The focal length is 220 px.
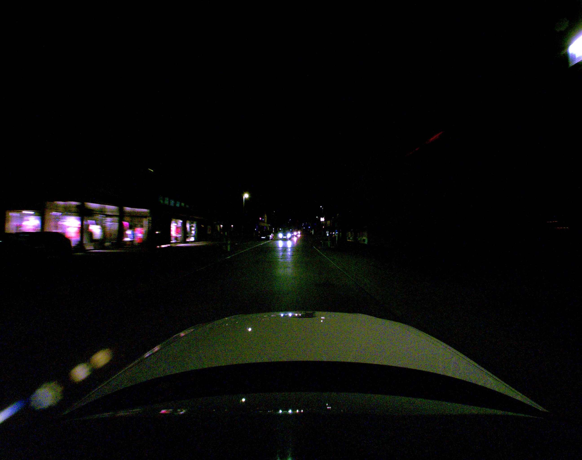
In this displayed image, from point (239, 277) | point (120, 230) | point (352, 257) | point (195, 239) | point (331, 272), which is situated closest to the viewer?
point (239, 277)

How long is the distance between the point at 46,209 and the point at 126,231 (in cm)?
439

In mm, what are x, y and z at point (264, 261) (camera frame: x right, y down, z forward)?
(-1526, 1625, 10897)

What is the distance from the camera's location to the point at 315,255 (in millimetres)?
13318

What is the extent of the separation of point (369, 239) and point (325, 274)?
47.9ft

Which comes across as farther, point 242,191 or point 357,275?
point 242,191

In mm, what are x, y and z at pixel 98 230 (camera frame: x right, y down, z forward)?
(-16032, 120, 17723)

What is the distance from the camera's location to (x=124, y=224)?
17.4 m

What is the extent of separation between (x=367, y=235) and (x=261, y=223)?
102 ft

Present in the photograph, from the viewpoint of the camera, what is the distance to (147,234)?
17344 millimetres

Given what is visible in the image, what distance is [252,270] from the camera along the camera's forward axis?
8527 millimetres

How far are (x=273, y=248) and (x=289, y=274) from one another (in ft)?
35.7

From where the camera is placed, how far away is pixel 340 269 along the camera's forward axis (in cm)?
853

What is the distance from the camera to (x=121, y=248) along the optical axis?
1663 cm

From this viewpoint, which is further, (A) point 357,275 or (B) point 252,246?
(B) point 252,246

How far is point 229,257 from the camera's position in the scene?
1275cm

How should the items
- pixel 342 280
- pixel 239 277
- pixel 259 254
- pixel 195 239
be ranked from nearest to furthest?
pixel 342 280 → pixel 239 277 → pixel 259 254 → pixel 195 239

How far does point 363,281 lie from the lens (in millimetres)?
6471

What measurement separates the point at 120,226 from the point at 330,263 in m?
16.7

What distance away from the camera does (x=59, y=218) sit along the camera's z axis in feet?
48.4

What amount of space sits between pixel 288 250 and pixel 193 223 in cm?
1336

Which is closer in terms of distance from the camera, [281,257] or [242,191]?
[281,257]

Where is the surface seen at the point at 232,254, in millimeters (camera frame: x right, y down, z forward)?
(-3892, 1618, 13650)
